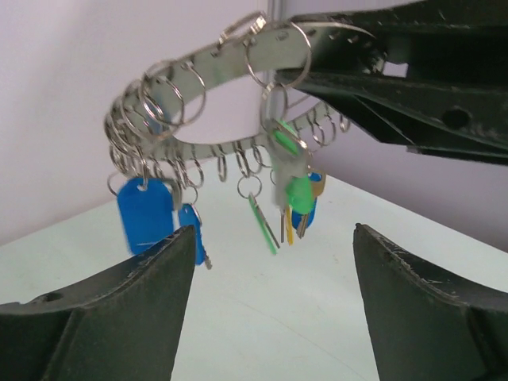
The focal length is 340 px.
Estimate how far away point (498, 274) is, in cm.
62.3
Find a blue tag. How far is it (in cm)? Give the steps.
Location: (146, 205)
Edges: (121, 219), (172, 207)
Apparent span = √((172 - 121)² + (219 - 207)²) = 52 px
Real span ≈ 2.2 cm
Distance from the camera = focal length × real span / apparent span = 340 × 2.2 / 52 = 14.4 cm
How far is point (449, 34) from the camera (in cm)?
13.3
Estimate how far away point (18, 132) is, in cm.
52.5
